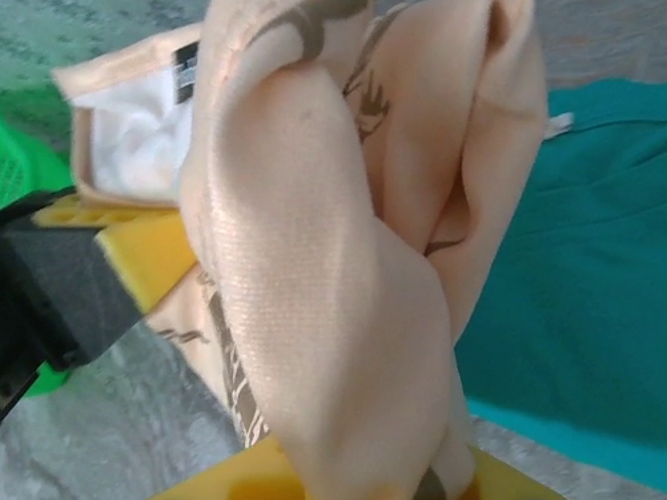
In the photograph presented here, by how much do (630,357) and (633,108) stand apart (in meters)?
0.093

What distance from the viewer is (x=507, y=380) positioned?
0.629 feet

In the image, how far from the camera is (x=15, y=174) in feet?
1.480

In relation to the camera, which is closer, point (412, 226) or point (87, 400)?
point (412, 226)

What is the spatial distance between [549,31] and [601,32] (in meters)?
0.025

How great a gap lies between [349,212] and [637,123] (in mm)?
174

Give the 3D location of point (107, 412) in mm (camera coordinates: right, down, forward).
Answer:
(-199, 144, 460)

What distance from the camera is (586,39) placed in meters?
0.230

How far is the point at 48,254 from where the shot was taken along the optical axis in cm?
18.9

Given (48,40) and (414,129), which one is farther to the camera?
(48,40)

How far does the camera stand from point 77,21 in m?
0.469

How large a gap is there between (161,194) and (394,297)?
0.499ft

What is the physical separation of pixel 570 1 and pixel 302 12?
22.9 cm

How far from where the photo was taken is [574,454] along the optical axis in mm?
175

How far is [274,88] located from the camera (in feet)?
0.198

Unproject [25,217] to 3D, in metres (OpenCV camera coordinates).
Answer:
(-0.116, -0.012, 0.197)

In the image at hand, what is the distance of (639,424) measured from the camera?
159mm

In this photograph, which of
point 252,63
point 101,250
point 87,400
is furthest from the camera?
point 87,400

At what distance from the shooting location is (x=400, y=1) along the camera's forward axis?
0.315 metres

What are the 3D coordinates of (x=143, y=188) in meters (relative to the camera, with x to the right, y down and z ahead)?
(-0.070, -0.023, 0.193)

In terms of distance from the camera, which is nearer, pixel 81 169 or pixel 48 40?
pixel 81 169

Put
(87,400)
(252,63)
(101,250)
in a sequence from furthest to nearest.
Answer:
(87,400) > (101,250) > (252,63)
